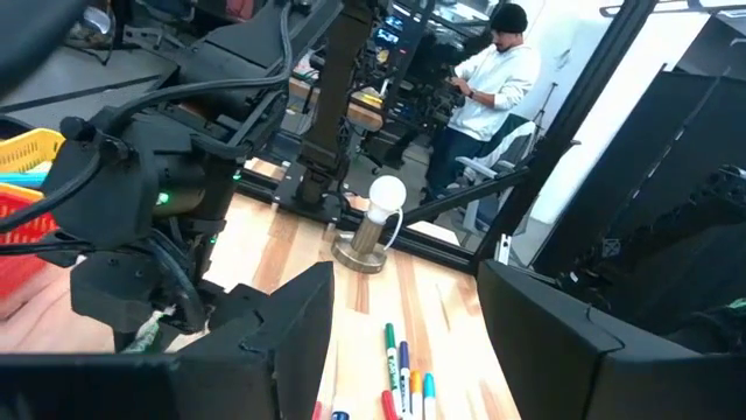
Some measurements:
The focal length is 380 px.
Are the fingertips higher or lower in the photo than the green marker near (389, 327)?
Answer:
higher
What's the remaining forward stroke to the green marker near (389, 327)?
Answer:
approx. 32.6 centimetres
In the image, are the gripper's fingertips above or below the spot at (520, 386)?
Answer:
above
